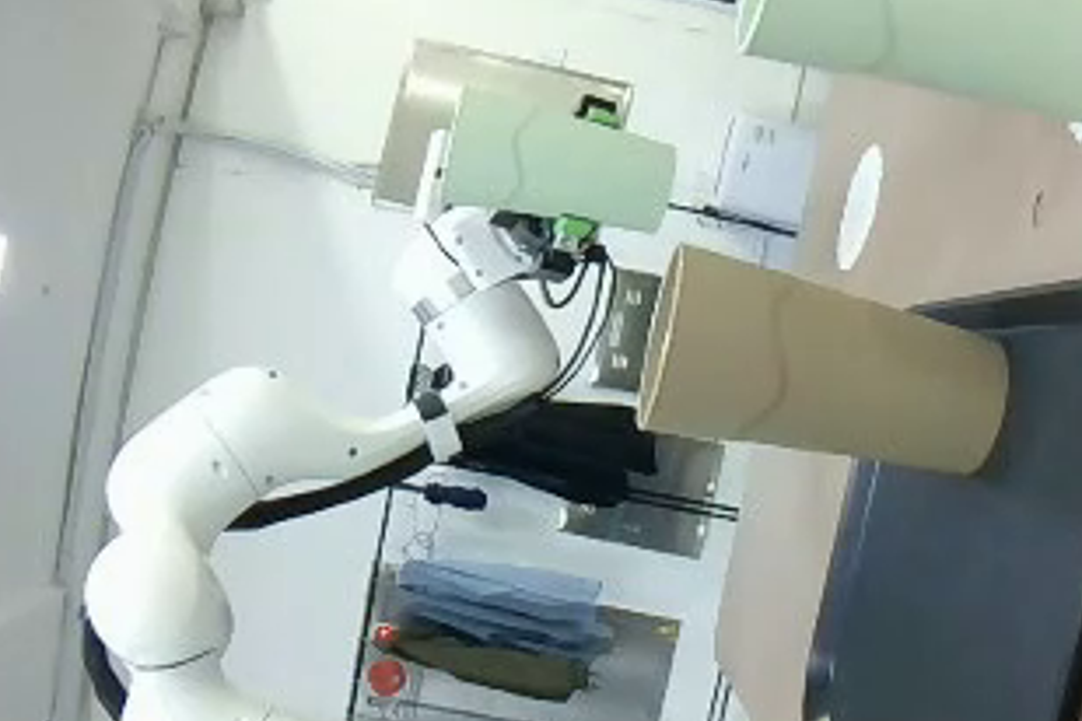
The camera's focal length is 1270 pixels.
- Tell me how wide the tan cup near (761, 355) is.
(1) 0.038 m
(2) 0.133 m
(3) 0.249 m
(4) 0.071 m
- 4
